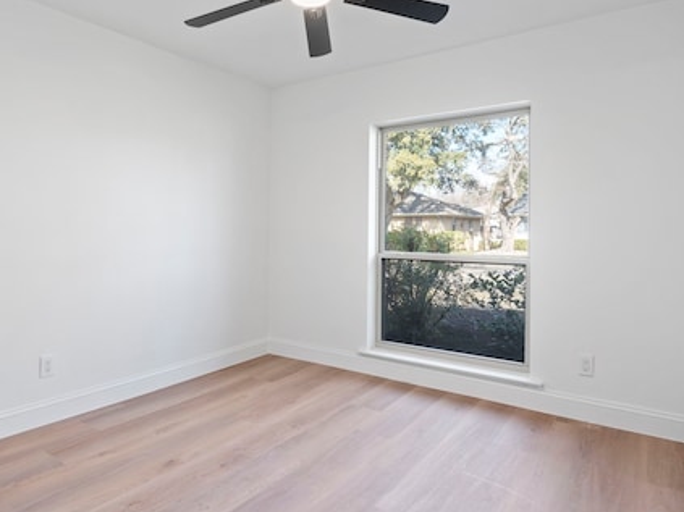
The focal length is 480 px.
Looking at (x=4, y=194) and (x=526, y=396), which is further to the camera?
(x=526, y=396)

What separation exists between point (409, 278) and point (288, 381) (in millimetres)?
1260

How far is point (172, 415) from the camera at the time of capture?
304cm

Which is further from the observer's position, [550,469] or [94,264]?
[94,264]

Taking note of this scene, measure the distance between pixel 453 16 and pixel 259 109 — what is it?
6.57 feet

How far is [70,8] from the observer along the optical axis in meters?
2.74

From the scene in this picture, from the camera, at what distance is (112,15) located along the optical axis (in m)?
2.83

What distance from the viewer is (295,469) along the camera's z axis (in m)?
2.43

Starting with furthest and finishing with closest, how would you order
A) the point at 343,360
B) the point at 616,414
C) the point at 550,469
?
the point at 343,360 > the point at 616,414 > the point at 550,469

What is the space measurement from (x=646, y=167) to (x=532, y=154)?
0.64 m

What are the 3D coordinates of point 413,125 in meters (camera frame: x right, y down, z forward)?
(0.56, -1.06, 3.87)

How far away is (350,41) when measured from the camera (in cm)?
331

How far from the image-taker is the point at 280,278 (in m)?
4.46

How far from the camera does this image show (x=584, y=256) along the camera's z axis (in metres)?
3.12

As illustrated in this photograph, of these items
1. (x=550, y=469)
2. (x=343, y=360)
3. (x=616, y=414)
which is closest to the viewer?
(x=550, y=469)

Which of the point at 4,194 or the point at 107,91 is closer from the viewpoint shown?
the point at 4,194

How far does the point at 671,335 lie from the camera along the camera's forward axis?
114 inches

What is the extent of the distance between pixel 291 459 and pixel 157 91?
8.72 ft

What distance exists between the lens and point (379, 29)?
10.2 feet

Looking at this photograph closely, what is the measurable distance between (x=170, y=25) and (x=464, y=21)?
1898 mm

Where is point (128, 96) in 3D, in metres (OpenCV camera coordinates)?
(-1.49, -1.12, 3.20)

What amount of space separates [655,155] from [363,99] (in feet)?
6.79

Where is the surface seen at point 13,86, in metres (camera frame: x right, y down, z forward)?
(-1.89, -0.97, 2.59)
